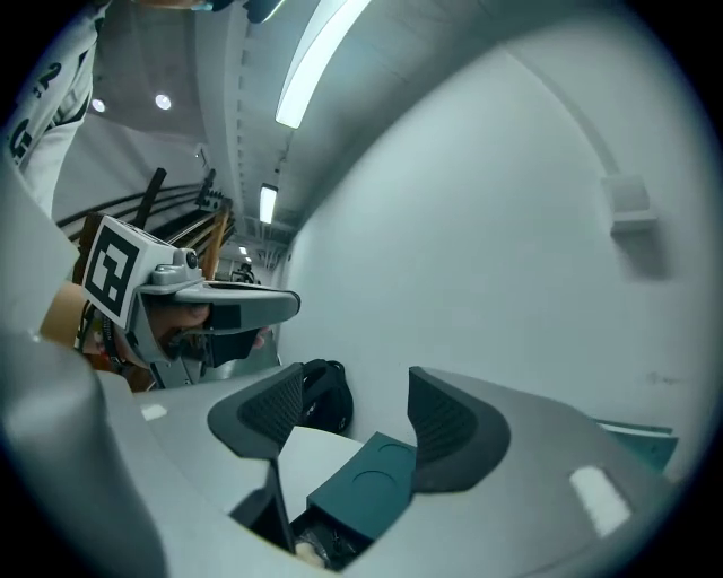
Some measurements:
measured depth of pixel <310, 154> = 148.9 cm
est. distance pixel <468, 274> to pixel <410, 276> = 18.1 cm
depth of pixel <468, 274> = 34.9 cm
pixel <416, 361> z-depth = 42.2 cm
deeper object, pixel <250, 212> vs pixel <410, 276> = pixel <250, 212>
